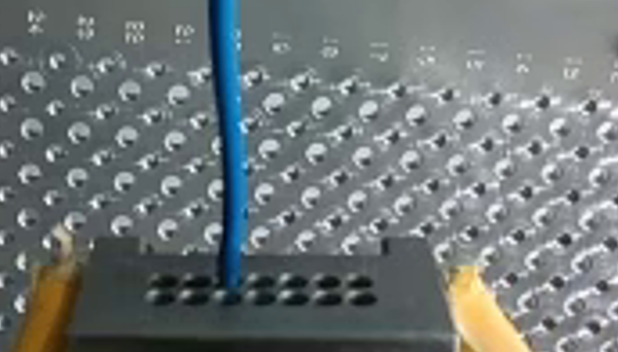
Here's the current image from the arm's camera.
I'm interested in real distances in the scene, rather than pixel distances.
Distance from the point at (x=55, y=149) to the point at (x=540, y=16)? Tell me briefly.
Somewhere around 0.207 m.
At what distance from the camera does the point at (x=540, y=16) appear? Answer in a sentence.
The camera is 0.442 m from the point at (x=540, y=16).
What's the camera's distance to the point at (x=203, y=52)? Answer in a sentence.
The camera is 0.438 m from the point at (x=203, y=52).
